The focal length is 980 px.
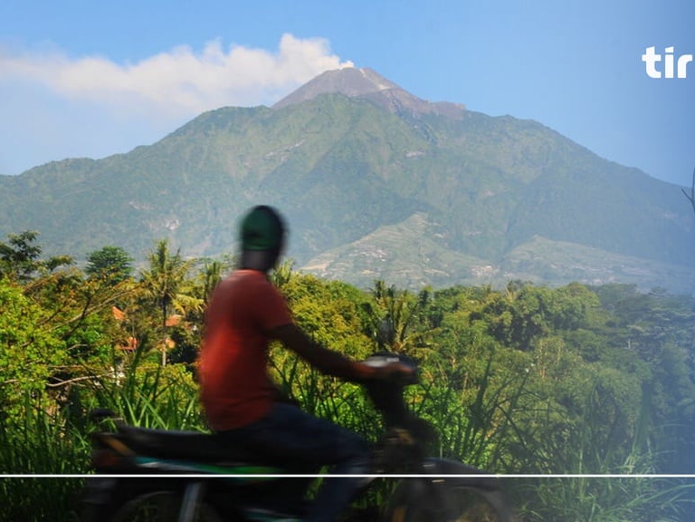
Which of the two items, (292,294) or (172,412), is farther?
(292,294)

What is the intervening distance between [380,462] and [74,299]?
63.1 feet

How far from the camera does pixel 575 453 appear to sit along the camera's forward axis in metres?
3.31

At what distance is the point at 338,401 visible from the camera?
124 inches

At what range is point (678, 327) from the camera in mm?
23687

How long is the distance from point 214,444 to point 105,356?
12120mm

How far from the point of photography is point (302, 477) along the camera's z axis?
1.76m

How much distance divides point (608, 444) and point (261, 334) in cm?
211

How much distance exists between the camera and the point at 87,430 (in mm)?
2971

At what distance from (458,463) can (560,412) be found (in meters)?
1.78

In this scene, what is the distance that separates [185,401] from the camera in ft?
10.3

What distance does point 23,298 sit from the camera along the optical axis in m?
20.4

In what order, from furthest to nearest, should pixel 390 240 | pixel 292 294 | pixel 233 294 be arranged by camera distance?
pixel 390 240 → pixel 292 294 → pixel 233 294

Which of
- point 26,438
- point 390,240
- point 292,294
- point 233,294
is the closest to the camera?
point 233,294

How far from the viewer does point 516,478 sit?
10.4 ft

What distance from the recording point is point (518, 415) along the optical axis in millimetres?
3933

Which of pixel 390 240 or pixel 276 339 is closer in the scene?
pixel 276 339

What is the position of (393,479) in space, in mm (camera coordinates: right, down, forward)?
(87, 415, 1855)

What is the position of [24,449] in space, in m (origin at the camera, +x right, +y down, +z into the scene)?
(-0.95, 0.55, 2.87)

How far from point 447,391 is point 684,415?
905 centimetres

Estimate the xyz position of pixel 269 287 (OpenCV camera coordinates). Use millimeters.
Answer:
(-127, 43, 1585)

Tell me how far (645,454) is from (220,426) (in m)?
2.21
